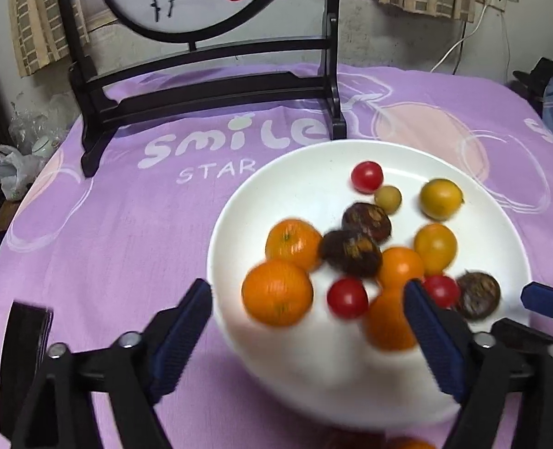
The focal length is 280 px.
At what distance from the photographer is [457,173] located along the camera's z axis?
0.234m

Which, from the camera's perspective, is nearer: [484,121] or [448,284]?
[448,284]

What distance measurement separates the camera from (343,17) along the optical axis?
0.741 m

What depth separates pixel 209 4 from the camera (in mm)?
236

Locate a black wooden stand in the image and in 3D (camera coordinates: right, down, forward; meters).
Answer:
(201, 91), at (-0.104, -0.174, 0.337)

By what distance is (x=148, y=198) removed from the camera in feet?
0.911

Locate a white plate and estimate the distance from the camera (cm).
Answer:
[293, 169], 26.2 cm

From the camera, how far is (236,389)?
16.7cm

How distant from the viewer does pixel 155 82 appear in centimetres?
43.2

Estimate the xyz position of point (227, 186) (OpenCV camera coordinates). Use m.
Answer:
(-0.048, -0.037, 0.275)

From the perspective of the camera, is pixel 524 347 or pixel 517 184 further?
pixel 517 184

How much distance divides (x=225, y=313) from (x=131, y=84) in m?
0.493

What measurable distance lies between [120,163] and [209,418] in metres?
0.315

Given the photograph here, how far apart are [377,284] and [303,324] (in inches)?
2.45

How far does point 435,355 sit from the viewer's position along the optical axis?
75mm

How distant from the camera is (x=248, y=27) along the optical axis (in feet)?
2.517

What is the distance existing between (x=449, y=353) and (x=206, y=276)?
0.189 metres

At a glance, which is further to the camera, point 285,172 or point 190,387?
point 285,172

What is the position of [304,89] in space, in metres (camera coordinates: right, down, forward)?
(0.033, -0.176, 0.337)
